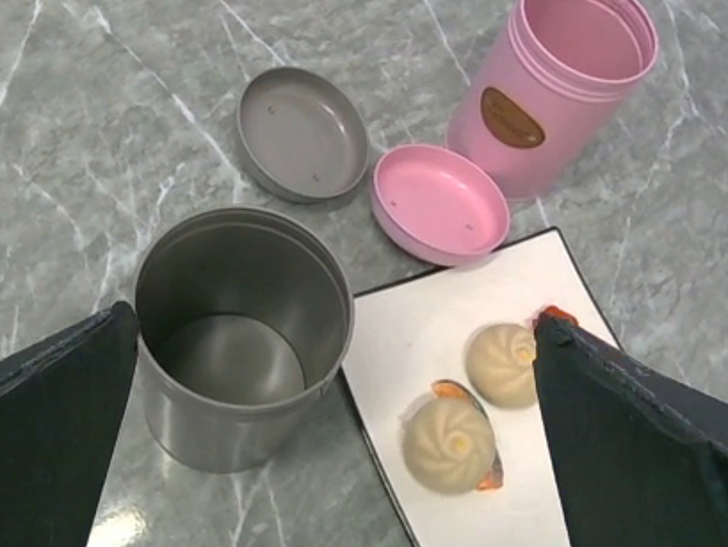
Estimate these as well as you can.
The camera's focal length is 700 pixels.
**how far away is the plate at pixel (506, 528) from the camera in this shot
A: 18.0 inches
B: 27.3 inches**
A: 18.0 inches

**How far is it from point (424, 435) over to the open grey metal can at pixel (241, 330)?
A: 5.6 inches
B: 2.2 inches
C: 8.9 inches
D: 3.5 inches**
A: 5.6 inches

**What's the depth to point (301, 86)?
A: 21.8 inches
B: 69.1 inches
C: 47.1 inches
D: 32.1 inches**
A: 21.8 inches

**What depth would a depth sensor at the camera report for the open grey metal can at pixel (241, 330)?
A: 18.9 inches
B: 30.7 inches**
A: 18.9 inches

